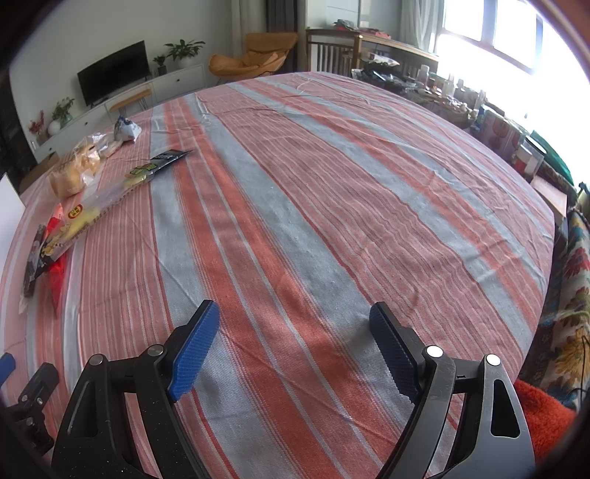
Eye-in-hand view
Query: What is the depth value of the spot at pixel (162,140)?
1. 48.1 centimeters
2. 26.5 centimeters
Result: 2.
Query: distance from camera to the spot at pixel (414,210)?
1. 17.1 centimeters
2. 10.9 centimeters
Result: 1.
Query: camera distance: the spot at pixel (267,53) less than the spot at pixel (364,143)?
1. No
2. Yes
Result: 1.
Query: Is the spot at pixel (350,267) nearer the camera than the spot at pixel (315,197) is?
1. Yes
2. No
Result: 1.
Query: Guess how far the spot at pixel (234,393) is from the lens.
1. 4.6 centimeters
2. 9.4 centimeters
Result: 2.
